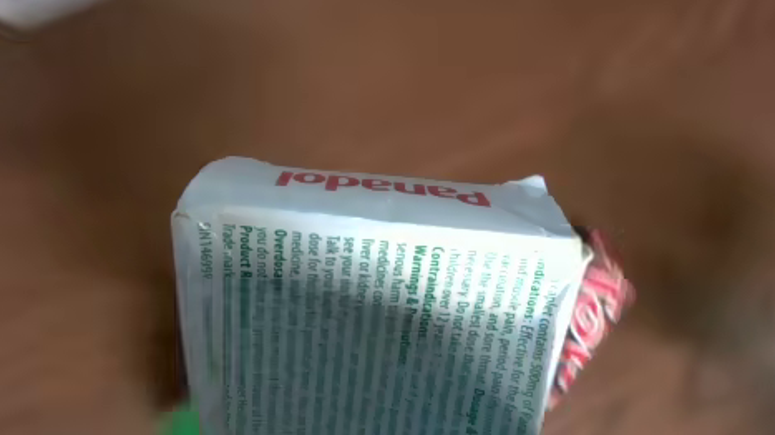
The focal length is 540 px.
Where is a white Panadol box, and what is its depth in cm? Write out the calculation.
Location: (359, 377)
Endpoints: (186, 356), (560, 356)
Size in pixels = 560 - 186 = 374 px
Physical size ~ 5.0 cm
Depth = focal length * physical size / size in pixels = 540 * 5.0 / 374 = 7.2 cm
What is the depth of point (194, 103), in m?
0.322
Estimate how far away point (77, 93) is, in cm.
30.7
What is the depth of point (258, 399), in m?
0.074
